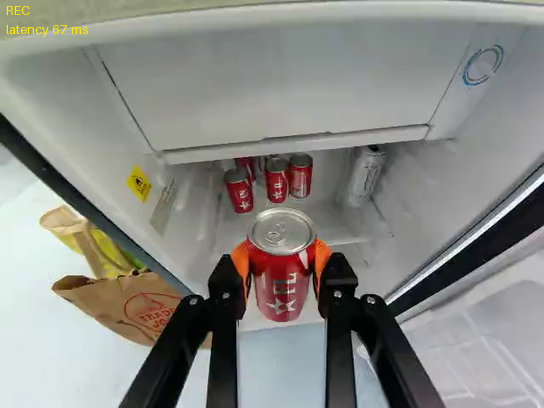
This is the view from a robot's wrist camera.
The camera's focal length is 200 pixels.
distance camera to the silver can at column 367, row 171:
416 mm
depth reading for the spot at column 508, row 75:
187 mm
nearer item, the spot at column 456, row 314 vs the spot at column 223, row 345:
the spot at column 223, row 345
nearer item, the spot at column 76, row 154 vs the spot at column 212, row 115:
the spot at column 76, row 154
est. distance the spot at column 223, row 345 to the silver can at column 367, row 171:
406 mm
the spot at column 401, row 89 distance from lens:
199 mm
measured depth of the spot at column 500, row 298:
207 mm
